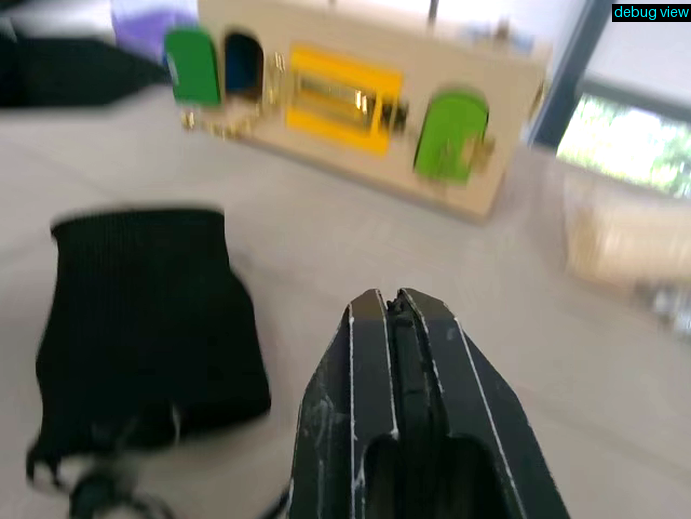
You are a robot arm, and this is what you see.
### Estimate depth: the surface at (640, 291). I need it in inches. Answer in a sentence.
The depth of the surface at (640, 291) is 12.2 inches.

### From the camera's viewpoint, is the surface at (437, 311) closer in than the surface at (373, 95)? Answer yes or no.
Yes

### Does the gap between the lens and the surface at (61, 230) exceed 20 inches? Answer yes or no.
No

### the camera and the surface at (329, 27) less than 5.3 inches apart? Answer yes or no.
No

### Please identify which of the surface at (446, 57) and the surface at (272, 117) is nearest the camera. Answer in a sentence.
Of the surface at (446, 57) and the surface at (272, 117), the lower depth value goes to the surface at (446, 57).

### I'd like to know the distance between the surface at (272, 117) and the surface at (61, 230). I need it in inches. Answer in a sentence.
The distance separating the surface at (272, 117) and the surface at (61, 230) is roughly 8.7 inches.

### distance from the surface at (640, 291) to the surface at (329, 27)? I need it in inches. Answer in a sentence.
In the real scene, the surface at (640, 291) and the surface at (329, 27) are separated by 12.0 inches, point to point.

